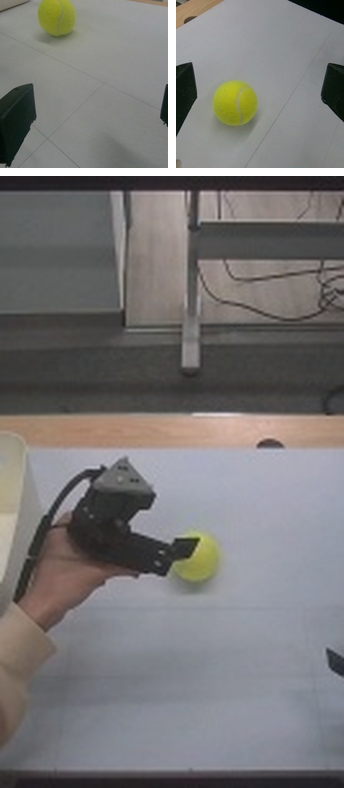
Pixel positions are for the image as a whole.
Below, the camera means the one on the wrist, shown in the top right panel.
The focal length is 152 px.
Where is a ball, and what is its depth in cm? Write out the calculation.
Position in the image: (235, 102)
Edges: (235, 80), (235, 125)
Span in pixels = 125 − 80 = 45 px
Actual span ≈ 6.2 cm
Distance = focal length × actual span / span in pixels = 152 × 6.2 / 45 = 20.9 cm
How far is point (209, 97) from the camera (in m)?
0.264
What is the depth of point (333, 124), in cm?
26.0
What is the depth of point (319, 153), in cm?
23.0
